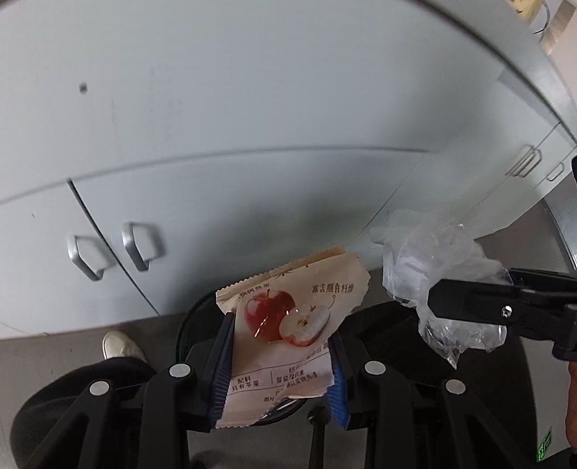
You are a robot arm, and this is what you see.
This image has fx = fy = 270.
- the snack wrapper at pixel (291, 331) z distance from camera: 10.0 cm
- range the snack wrapper at pixel (291, 331) to the surface at (265, 125): 16.2 cm
- farther target (the surface at (144, 333), the surface at (437, 42)): the surface at (144, 333)
